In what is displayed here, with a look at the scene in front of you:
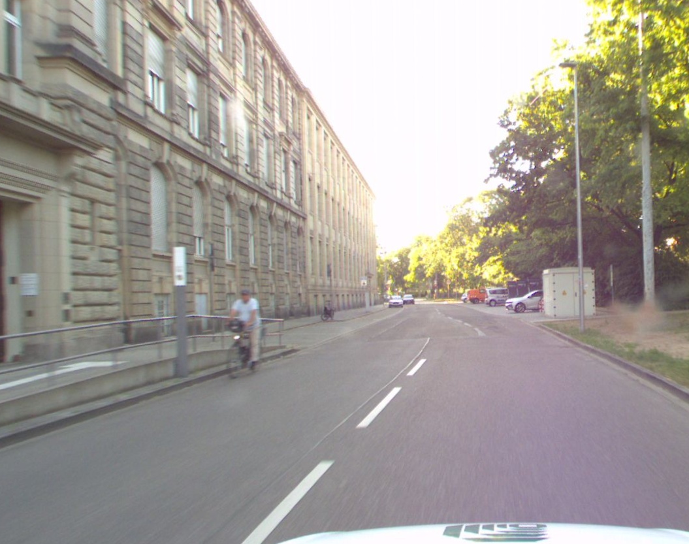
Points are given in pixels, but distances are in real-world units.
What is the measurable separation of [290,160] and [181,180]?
1821 cm

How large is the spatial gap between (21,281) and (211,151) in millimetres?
14261

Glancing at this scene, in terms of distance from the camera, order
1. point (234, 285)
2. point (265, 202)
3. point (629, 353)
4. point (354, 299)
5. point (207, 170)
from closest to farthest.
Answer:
point (629, 353) → point (207, 170) → point (234, 285) → point (265, 202) → point (354, 299)

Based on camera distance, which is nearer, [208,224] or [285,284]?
[208,224]

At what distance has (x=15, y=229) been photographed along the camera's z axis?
14.6 meters

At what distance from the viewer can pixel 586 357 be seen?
1322cm

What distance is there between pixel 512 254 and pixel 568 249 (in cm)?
2146

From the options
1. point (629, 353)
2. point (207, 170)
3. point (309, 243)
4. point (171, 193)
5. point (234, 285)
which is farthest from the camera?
point (309, 243)

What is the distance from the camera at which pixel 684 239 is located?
3770 centimetres

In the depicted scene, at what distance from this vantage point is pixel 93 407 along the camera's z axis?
9756 mm

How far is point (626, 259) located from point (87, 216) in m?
29.0

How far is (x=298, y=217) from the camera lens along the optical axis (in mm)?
43244

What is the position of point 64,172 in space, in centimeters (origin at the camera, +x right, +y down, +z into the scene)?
(-550, -202, 1479)

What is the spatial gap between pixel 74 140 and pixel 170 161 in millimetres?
9153

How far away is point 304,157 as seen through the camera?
45.5m

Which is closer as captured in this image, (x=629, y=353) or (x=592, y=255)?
(x=629, y=353)

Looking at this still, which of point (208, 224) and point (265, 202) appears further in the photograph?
point (265, 202)

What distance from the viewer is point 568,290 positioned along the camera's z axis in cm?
2979

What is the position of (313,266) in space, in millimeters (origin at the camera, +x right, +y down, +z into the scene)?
(-1744, -409, 48238)

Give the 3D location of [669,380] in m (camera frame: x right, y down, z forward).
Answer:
(4.73, 1.56, 8.38)

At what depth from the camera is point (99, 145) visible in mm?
15188

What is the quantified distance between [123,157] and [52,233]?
637 centimetres

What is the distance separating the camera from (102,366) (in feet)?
42.4
